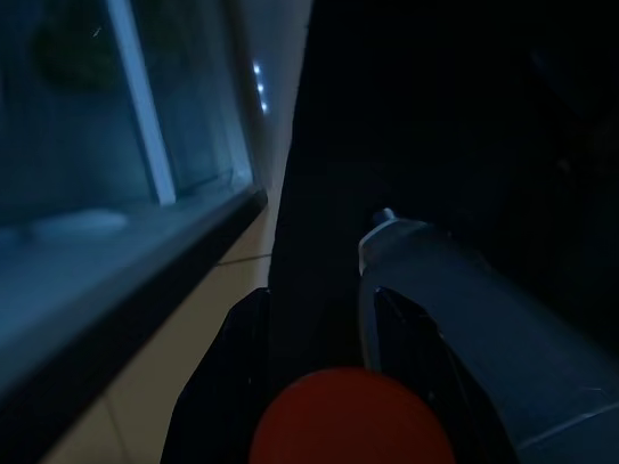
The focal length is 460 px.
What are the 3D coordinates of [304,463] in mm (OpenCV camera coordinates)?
(-1, 32, 61)

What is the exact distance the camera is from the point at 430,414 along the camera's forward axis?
0.07 meters

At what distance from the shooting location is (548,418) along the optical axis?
12.0 cm

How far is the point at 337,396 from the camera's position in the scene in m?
0.07

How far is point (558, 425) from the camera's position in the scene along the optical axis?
118mm

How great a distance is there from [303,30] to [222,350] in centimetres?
62.1

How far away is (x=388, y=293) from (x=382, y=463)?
1.87 inches

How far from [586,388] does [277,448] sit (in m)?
0.10

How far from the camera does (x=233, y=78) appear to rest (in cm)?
60.9

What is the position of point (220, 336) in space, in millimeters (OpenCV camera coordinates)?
(-17, 20, 88)

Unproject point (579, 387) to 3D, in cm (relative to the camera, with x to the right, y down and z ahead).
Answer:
(7.4, 4.3, 12.6)

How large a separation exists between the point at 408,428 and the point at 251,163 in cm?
59.5

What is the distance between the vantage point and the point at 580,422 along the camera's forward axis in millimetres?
118

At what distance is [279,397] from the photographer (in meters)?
0.07

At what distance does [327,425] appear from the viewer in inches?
2.55

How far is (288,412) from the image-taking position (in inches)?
2.61
